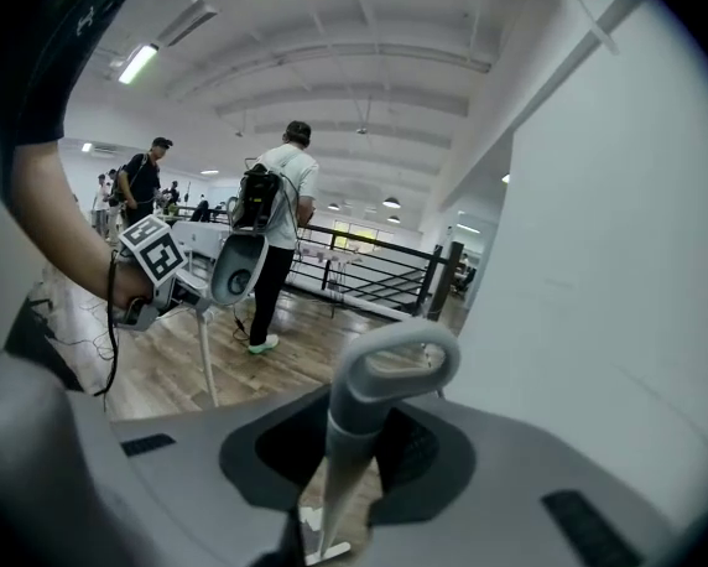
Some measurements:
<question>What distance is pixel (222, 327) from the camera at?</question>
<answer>Pixel (222, 327) sits 141 cm from the camera.</answer>
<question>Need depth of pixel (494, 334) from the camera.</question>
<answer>Pixel (494, 334) sits 86 cm from the camera.</answer>
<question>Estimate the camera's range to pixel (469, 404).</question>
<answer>Pixel (469, 404) lies at roughly 83 cm from the camera.</answer>
